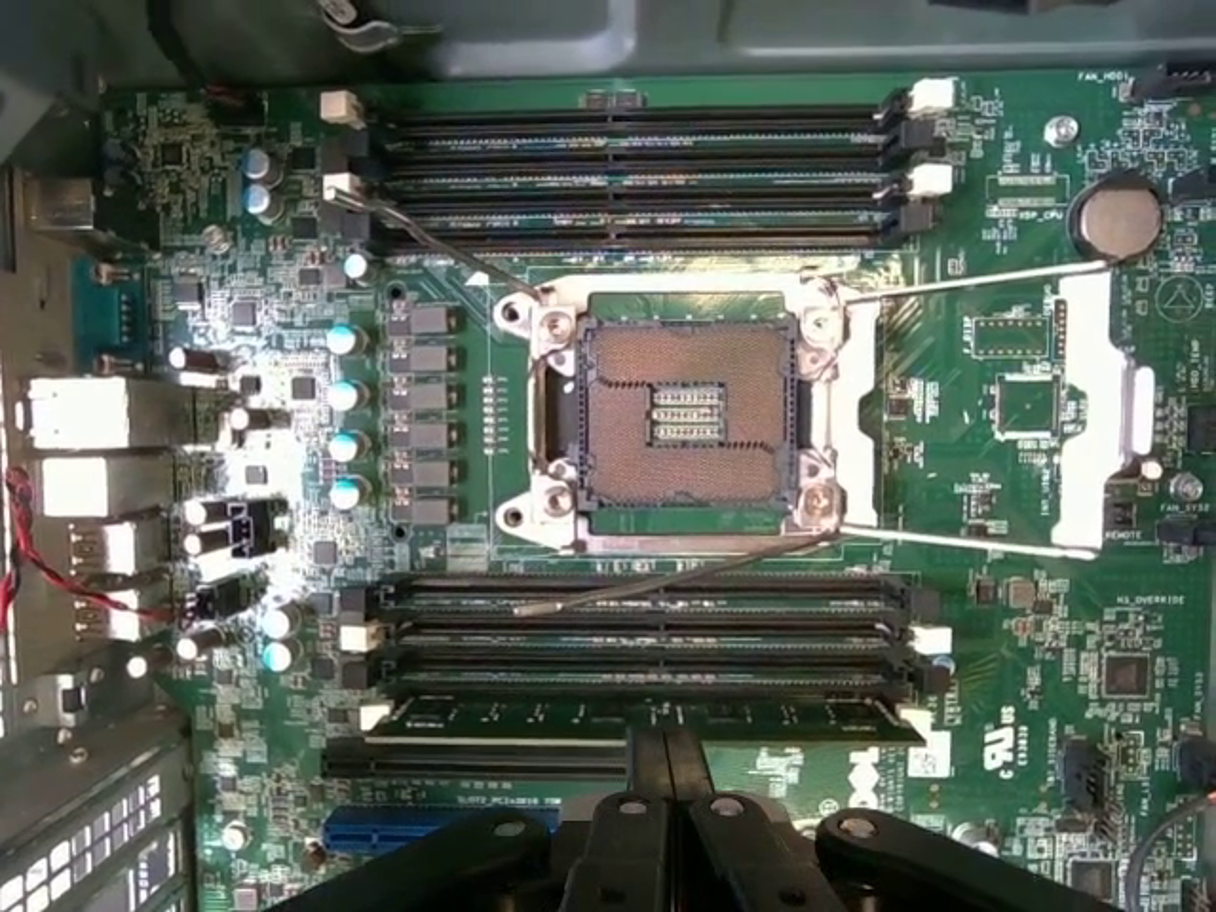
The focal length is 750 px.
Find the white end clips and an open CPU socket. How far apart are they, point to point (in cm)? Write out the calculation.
White end clips: pixel (373, 717), depth ≈ 19.5 cm
Open CPU socket: pixel (690, 409), depth ≈ 20.5 cm
Difference in the image plane ≈ 11.7 cm
Depth difference = 20.5 − 19.5 = 1.0 cm
Distance = √(difference in the image plane² + depth difference²) = √(11.7² + 1.0²) = 11.7 cm
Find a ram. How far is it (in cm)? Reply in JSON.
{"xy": [474, 717], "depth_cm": 19.4}
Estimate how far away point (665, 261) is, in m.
0.204
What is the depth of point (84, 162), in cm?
20.2
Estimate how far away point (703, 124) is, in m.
0.200
